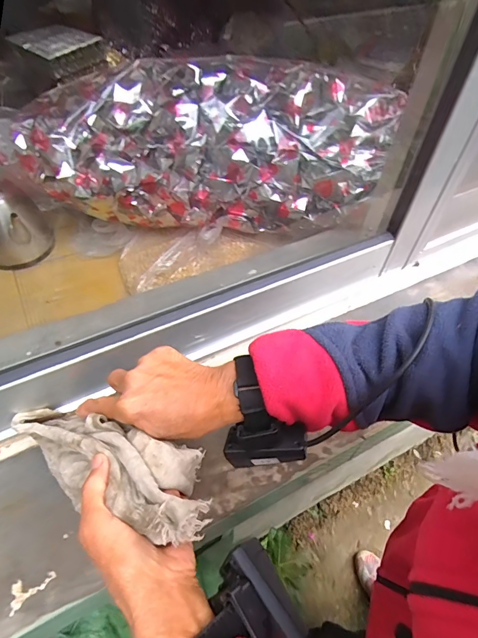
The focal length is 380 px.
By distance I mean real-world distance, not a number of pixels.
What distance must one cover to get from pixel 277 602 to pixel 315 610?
3.394 feet

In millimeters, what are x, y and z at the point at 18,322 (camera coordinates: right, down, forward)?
(-366, 6, 629)

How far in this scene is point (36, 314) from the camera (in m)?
0.65

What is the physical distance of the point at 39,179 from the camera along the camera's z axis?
1.937 feet

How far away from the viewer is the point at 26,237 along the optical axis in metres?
0.67

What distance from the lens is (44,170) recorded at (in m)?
0.58

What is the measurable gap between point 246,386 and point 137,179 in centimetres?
42.0

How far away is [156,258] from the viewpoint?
690mm

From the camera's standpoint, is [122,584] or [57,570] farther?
[57,570]

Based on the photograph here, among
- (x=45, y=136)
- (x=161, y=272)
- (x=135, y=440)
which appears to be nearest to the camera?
(x=135, y=440)

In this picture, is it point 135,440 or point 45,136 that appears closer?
point 135,440

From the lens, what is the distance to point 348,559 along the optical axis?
44.01 inches

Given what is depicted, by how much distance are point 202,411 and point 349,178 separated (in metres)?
0.44

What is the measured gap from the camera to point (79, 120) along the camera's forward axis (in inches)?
21.57

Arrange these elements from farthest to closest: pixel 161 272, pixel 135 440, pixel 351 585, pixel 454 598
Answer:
pixel 351 585 > pixel 161 272 > pixel 135 440 > pixel 454 598

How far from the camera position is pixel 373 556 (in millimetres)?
1097

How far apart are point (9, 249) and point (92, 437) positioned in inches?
20.23

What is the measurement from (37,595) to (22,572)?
0.93 inches

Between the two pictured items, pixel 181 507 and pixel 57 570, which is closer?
pixel 181 507

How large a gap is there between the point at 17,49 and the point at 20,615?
1.77 metres

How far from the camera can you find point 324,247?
628 mm

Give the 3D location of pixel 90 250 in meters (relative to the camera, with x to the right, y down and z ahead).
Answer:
(-0.287, -0.133, 0.740)

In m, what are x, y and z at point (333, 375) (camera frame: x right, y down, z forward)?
(0.074, 0.044, 0.295)
